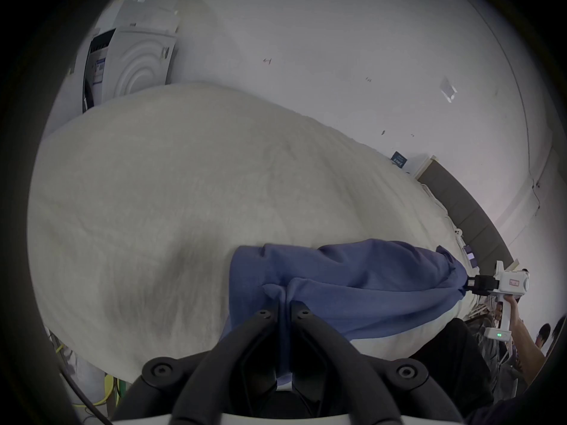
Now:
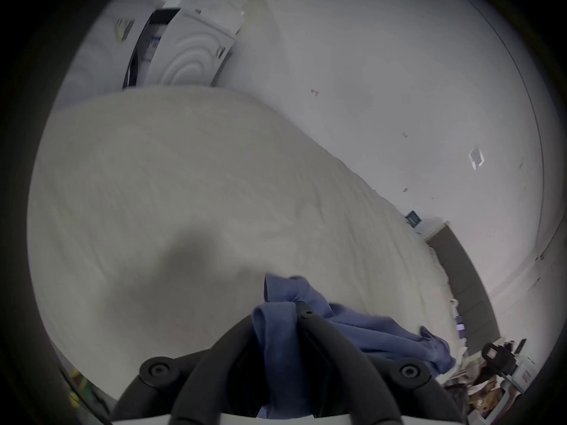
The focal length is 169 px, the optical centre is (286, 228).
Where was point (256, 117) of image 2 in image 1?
[214, 96]
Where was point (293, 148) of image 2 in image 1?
[255, 112]
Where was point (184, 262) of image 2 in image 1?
[160, 205]
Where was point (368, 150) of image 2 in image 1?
[335, 101]
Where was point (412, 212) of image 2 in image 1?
[396, 153]
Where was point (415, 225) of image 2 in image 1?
[402, 165]
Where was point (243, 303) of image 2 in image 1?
[219, 227]
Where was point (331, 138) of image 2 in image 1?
[296, 99]
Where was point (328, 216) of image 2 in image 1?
[299, 155]
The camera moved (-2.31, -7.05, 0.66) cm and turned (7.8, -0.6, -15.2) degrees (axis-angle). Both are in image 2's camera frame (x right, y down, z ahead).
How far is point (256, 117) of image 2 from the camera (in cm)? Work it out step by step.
In image 1: (214, 96)
Lens distortion: too large to triangulate
Estimated depth ~ 55.9 cm
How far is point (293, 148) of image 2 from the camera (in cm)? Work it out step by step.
In image 1: (255, 112)
Lens distortion: too large to triangulate
Estimated depth ~ 52.9 cm
